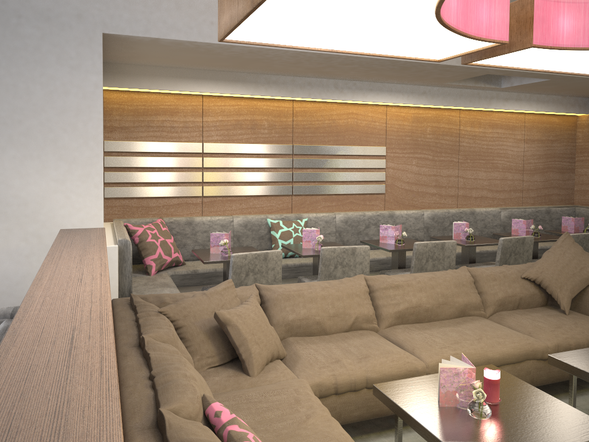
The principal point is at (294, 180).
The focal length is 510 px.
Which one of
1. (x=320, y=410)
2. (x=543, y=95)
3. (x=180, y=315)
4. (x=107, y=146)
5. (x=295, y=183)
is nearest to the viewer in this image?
(x=320, y=410)

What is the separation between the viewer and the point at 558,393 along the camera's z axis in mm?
3067

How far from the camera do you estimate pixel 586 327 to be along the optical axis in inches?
122

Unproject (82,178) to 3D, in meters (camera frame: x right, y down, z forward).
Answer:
(-1.34, -0.02, 3.22)

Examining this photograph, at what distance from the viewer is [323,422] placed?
1947mm

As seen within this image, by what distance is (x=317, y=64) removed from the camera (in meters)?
4.21

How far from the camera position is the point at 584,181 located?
6.37m

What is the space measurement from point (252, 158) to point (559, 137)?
4001 millimetres

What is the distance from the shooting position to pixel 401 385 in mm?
2223

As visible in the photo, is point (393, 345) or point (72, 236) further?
point (393, 345)

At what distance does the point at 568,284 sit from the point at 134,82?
3.65 m

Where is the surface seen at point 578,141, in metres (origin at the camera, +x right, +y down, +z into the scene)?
(3.60, -0.50, 6.45)

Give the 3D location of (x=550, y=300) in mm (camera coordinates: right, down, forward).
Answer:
(1757, 821, 3487)

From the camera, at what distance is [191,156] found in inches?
186

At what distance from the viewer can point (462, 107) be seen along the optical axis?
5767 millimetres

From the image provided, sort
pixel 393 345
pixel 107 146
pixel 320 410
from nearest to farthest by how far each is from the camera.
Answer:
1. pixel 320 410
2. pixel 393 345
3. pixel 107 146

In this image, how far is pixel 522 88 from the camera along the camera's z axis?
549 cm

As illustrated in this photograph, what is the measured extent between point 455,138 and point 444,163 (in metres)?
0.32

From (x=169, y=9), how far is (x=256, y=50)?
681 mm

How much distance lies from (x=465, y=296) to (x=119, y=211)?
9.78ft

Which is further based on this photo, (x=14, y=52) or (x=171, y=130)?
(x=171, y=130)

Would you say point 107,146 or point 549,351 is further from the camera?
point 107,146

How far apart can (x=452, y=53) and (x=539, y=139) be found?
4443 mm
